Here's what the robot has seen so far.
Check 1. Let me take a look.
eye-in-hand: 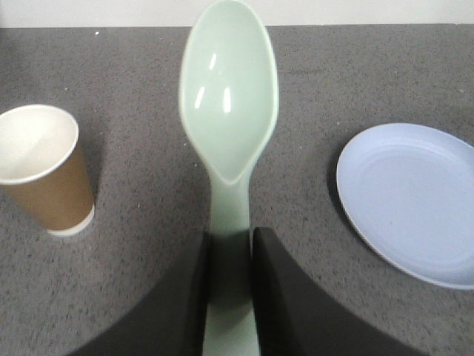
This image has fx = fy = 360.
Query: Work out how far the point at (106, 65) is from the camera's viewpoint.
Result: The camera sees the point at (106, 65) at a depth of 59.0cm.
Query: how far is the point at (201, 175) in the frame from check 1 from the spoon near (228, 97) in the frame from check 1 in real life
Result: The straight-line distance between the spoon near (228, 97) in the frame from check 1 and the point at (201, 175) in the frame from check 1 is 33.4cm.
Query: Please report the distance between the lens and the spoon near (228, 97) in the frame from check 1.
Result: Seen from the camera, the spoon near (228, 97) in the frame from check 1 lies at a depth of 14.0cm.
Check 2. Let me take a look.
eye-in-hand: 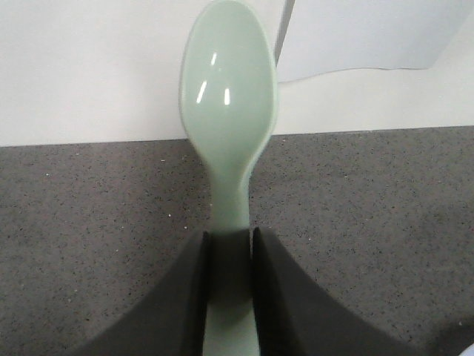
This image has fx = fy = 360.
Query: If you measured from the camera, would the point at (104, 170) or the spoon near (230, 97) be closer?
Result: For the point at (104, 170) versus the spoon near (230, 97), closer to the camera is the spoon near (230, 97).
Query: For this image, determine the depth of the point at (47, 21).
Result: Relative to the camera, the point at (47, 21) sits at a depth of 35.5cm.
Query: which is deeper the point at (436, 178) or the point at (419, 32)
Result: Measured from the camera, the farther of the point at (436, 178) and the point at (419, 32) is the point at (436, 178).
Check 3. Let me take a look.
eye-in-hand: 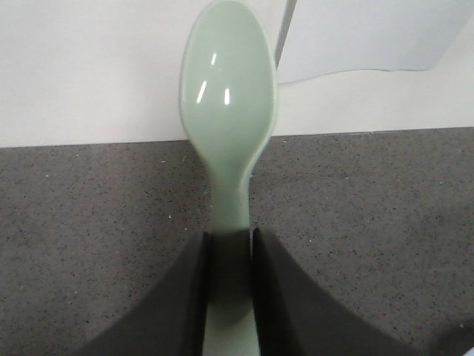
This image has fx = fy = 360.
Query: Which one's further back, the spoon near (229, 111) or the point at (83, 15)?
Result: From the camera's viewpoint, the farther of the spoon near (229, 111) and the point at (83, 15) is the point at (83, 15).
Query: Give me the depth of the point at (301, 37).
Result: From the lens, the point at (301, 37) is about 36.9cm away.
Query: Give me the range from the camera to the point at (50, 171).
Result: The point at (50, 171) is at a depth of 46.4cm.
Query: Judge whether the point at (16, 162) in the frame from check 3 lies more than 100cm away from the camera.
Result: no
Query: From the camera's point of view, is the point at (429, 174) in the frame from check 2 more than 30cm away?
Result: yes
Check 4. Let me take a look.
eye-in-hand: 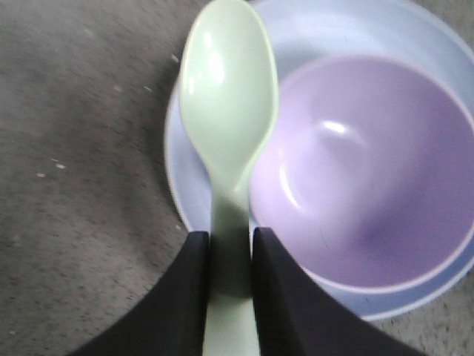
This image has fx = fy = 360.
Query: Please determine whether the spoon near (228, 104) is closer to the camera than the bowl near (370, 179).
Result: yes
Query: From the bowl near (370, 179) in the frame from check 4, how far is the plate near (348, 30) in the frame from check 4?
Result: Measured in 3D, the distance from the bowl near (370, 179) in the frame from check 4 to the plate near (348, 30) in the frame from check 4 is 10.2cm.
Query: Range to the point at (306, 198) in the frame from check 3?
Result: Relative to the camera, the point at (306, 198) in the frame from check 3 sits at a depth of 45.8cm.
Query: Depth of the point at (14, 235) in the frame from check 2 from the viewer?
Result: The estimated depth of the point at (14, 235) in the frame from check 2 from the camera is 41.2cm.
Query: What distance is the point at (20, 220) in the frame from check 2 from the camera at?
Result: The distance between the lens and the point at (20, 220) in the frame from check 2 is 42.3cm.
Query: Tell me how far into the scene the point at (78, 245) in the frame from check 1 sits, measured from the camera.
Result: Looking through the camera, the point at (78, 245) in the frame from check 1 is about 40.8cm away.
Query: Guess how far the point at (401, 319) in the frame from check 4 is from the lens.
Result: The camera depth at the point at (401, 319) in the frame from check 4 is 23.1cm.
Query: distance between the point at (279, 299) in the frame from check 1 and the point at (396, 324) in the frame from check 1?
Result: From the point at (279, 299) in the frame from check 1 to the point at (396, 324) in the frame from check 1 it is 34.9cm.
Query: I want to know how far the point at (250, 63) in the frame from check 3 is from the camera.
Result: Judging by eye, the point at (250, 63) in the frame from check 3 is 14.2cm from the camera.
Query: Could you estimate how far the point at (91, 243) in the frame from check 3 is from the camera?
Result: The distance between the camera and the point at (91, 243) in the frame from check 3 comes out to 40.9cm.
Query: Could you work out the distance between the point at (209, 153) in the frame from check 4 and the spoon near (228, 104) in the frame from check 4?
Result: Between the point at (209, 153) in the frame from check 4 and the spoon near (228, 104) in the frame from check 4, the distance is 2.2cm.
